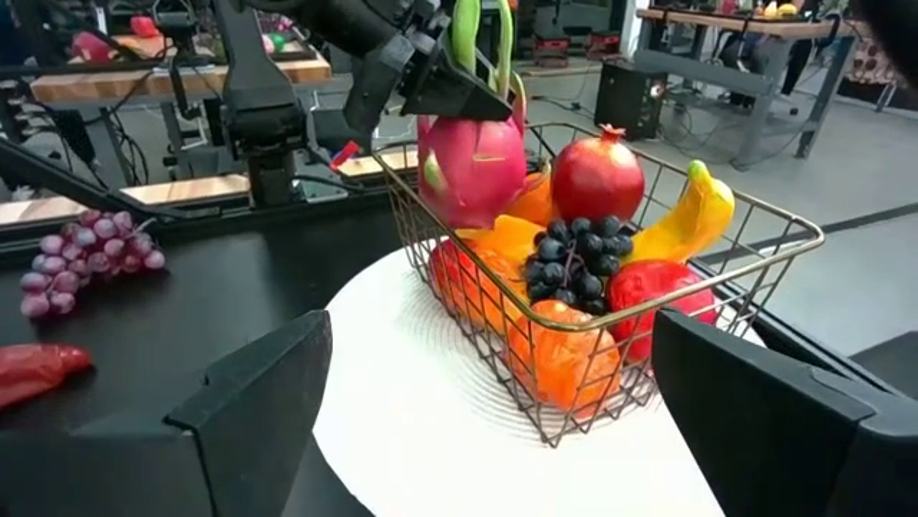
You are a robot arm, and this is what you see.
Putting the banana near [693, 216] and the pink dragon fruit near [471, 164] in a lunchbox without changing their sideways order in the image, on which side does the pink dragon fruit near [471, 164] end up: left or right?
left
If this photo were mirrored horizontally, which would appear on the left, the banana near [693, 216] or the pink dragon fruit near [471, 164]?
the banana
